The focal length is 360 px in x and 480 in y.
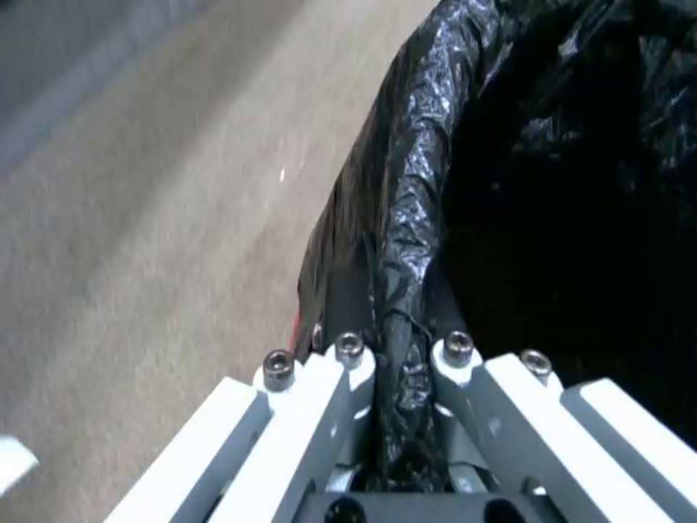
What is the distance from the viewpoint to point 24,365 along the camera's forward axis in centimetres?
34.0

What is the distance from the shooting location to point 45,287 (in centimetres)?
36.8

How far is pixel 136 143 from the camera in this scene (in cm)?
45.8

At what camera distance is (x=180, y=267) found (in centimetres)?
41.7

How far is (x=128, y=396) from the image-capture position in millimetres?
356

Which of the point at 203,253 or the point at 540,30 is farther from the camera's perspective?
the point at 203,253

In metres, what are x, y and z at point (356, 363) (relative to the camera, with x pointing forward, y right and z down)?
(0.093, 0.002, 0.021)

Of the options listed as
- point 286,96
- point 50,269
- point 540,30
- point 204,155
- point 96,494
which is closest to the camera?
point 540,30

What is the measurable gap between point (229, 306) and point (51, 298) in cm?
18.0

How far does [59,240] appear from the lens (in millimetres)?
388

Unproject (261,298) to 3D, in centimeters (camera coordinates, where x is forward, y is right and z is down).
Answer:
(42.9, -10.6, 3.6)

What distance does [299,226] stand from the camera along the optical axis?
479mm

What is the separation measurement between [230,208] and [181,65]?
0.21 meters

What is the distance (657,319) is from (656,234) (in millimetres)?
37

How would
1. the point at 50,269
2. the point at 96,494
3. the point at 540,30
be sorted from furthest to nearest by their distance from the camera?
the point at 50,269 > the point at 96,494 > the point at 540,30

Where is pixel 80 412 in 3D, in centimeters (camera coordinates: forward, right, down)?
(34.0, -26.2, 11.3)

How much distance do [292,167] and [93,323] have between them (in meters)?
0.28

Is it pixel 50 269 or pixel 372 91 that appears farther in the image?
pixel 372 91

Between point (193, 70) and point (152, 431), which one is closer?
point (152, 431)

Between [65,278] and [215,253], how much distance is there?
15.5 centimetres

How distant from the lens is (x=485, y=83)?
14.9 centimetres

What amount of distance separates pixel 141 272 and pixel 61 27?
0.22 metres

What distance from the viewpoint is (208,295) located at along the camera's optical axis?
0.41 metres
